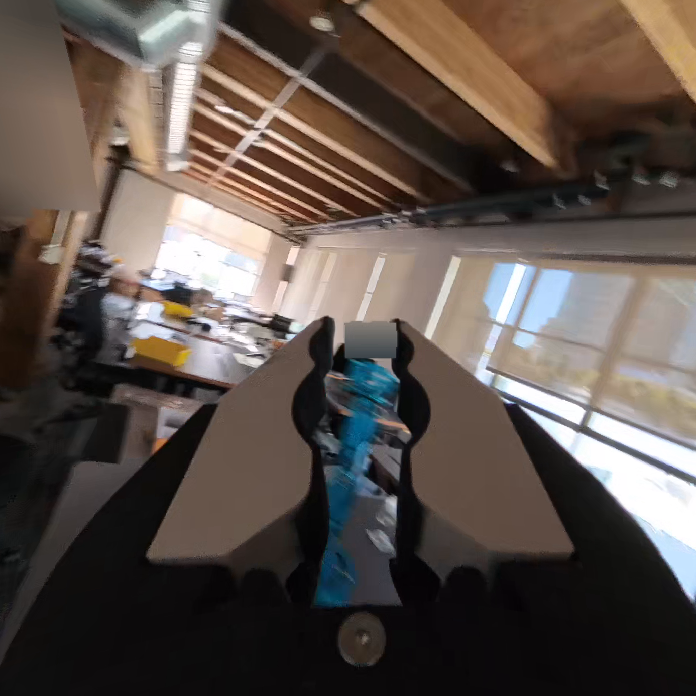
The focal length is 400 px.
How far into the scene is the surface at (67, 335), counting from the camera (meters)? 4.231 meters from the camera.
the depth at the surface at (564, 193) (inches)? 130.8 inches from the camera.
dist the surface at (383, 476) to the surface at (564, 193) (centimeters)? About 276.8 centimeters, straight-line.
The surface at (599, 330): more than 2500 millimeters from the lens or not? yes
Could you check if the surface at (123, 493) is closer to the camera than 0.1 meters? yes
